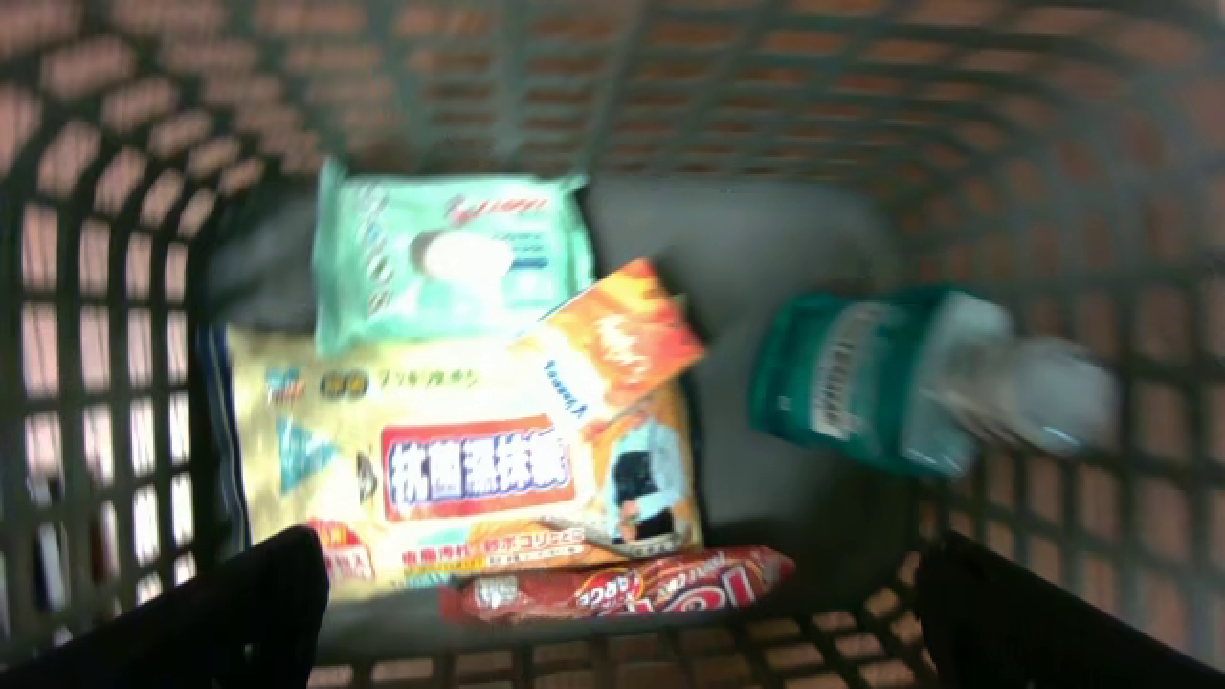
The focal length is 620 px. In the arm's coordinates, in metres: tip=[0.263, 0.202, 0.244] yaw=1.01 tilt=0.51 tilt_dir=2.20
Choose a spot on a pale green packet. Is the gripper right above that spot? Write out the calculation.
Pale green packet: pixel (452, 255)
Going straight down, the gripper lands at: (526, 422)
Error right in the image ~ -0.034 m
Error up in the image ~ 0.075 m
Image right, in the arm's axes = (cos(yaw), sin(yaw)) = (cos(1.01), sin(1.01)) = (0.532, 0.847)
Image up, in the arm's axes = (-sin(yaw), cos(yaw)) = (-0.847, 0.532)
Move = error right * image right + error up * image up = -0.034 * (0.532, 0.847) + 0.075 * (-0.847, 0.532) = (-0.082, 0.011) m
New position = tip + move = (0.263, 0.202) + (-0.082, 0.011) = (0.181, 0.213) m
Length of the move = sqrt((-0.082)**2 + 0.011**2) = 0.083 m
Lined up (within 0.02 m)? 0.083 >= 0.02, so no
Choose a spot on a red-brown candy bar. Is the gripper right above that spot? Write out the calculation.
Red-brown candy bar: pixel (720, 577)
Going straight down, the gripper lands at: (526, 422)
Error right in the image ~ 0.093 m
Error up in the image ~ -0.074 m
Image right, in the arm's axes = (cos(yaw), sin(yaw)) = (cos(1.01), sin(1.01)) = (0.532, 0.847)
Image up, in the arm's axes = (-sin(yaw), cos(yaw)) = (-0.847, 0.532)
Move = error right * image right + error up * image up = 0.093 * (0.532, 0.847) + (-0.074) * (-0.847, 0.532) = (0.112, 0.039) m
New position = tip + move = (0.263, 0.202) + (0.112, 0.039) = (0.375, 0.241) m
Length of the move = sqrt(0.112**2 + 0.039**2) = 0.119 m
Lined up (within 0.02 m)? 0.119 >= 0.02, so no
